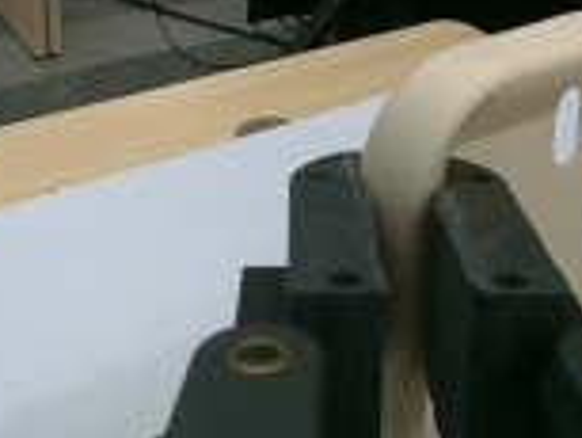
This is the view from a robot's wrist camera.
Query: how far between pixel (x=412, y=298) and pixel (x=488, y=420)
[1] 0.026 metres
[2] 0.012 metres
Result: 1
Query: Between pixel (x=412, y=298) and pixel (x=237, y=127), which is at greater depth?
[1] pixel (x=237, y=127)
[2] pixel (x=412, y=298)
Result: 1
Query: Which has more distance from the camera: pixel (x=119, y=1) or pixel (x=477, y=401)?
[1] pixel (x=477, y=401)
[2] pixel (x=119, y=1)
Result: 2
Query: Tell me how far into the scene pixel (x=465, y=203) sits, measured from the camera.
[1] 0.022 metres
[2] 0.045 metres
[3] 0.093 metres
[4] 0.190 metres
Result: 3
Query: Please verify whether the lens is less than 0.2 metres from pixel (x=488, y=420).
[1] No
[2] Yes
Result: 2
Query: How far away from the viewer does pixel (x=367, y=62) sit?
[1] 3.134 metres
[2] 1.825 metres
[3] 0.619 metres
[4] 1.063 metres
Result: 3
